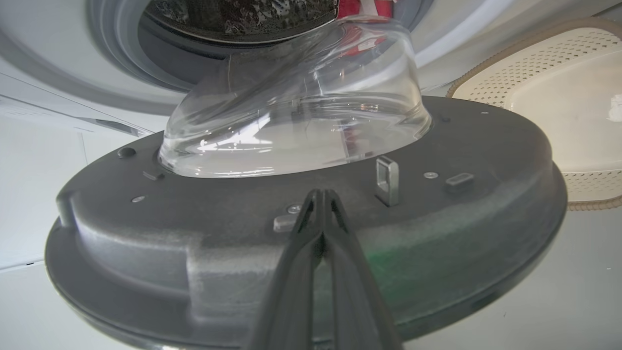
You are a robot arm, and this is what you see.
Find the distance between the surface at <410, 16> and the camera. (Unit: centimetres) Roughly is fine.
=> 28
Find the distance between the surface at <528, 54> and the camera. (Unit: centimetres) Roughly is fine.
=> 33
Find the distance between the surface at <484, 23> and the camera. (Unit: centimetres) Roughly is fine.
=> 28
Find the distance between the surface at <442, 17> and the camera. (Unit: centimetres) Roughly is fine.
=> 27
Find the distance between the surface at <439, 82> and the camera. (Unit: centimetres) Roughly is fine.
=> 45
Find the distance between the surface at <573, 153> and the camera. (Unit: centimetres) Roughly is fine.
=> 39
